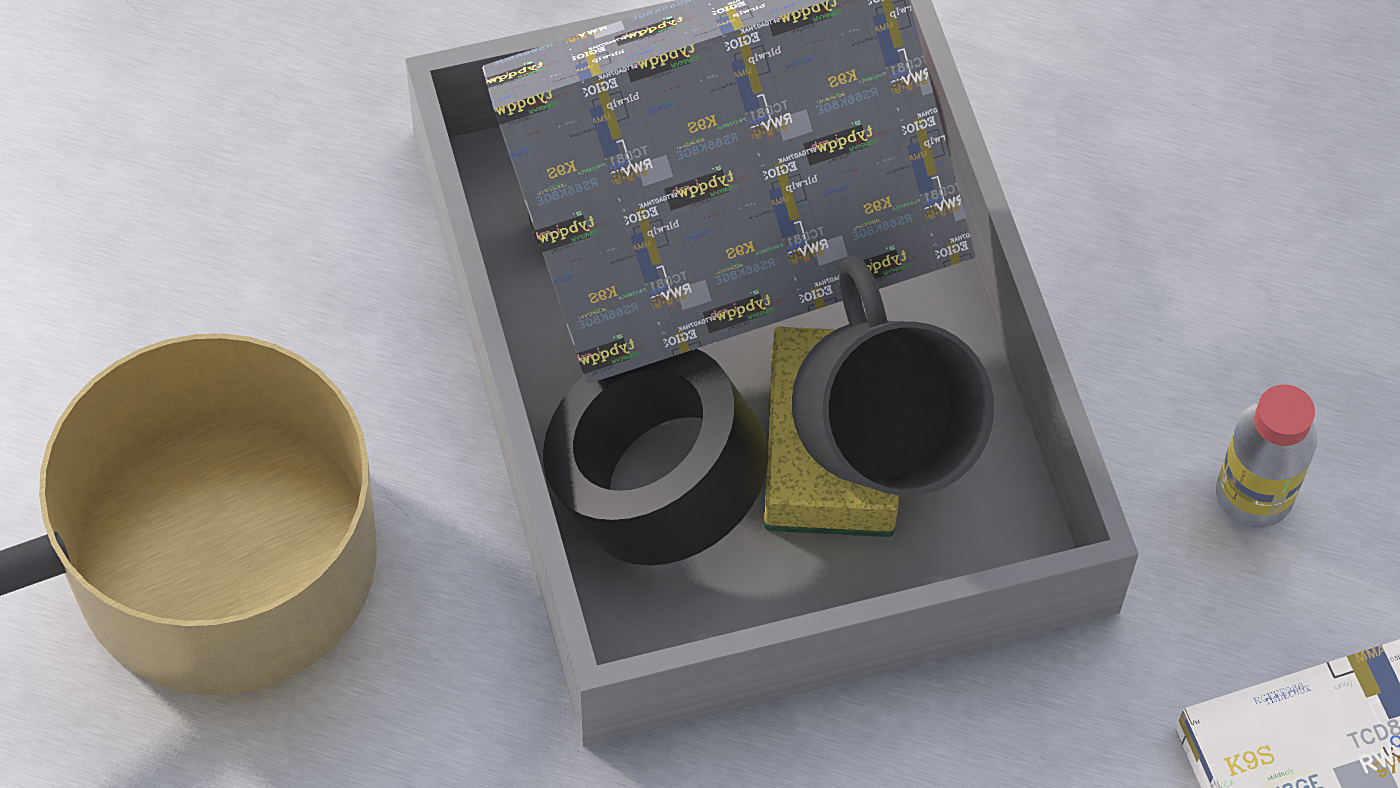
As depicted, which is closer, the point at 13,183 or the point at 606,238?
the point at 606,238

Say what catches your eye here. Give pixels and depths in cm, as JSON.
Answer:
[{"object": "bottle", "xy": [1268, 457], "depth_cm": 169.6}, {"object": "pot", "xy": [207, 513], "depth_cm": 174.8}]

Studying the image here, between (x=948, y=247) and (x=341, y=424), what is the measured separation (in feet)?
1.108

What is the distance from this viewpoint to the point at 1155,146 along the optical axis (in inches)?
73.87

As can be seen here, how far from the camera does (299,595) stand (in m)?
1.629

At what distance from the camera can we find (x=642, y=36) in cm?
165.8

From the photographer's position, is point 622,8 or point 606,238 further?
point 622,8

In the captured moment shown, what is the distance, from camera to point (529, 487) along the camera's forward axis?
5.511 ft

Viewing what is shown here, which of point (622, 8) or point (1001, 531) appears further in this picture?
point (622, 8)

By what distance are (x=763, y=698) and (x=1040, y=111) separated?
16.24 inches

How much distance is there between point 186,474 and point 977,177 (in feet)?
1.531

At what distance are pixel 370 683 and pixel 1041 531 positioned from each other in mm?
374

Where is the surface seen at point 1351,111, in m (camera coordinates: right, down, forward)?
(0.385, -0.167, 1.890)

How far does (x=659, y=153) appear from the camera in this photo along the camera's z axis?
1657mm

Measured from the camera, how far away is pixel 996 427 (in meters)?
1.783

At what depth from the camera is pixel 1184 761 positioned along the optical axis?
169.3cm

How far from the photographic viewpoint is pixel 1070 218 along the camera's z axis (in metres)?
1.852

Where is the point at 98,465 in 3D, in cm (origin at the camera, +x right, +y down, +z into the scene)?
(-32.7, 3.9, 173.7)
